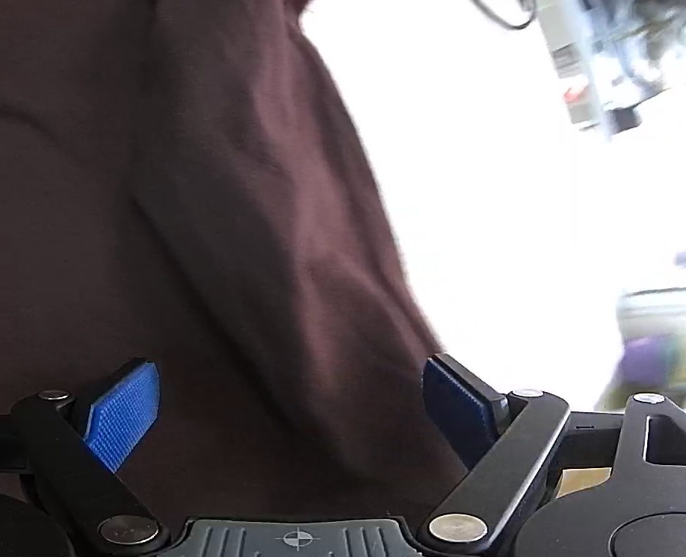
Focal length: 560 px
Q1. is the surface at (178, 159) nearer to camera compared to the surface at (628, 126)
(Y/N)
A1. Y

Q2. Checking: how far is the surface at (291, 43) from my camera right now (cm)? Number only.
A2. 20.1

Q3. Of the two, the surface at (439, 529) and the surface at (36, 331), which is closest to the camera?
A3. surface at (439, 529)

Q4. the surface at (7, 228) further than 35 cm from cam
(Y/N)
A4. N

Q5. Would you say the surface at (486, 271) sits under 40 cm away from the camera? (Y/N)
A5. Y

Q6. What is the direct line distance between the surface at (7, 228) and the surface at (628, 126) (cm)? Number only.
A6. 50.6

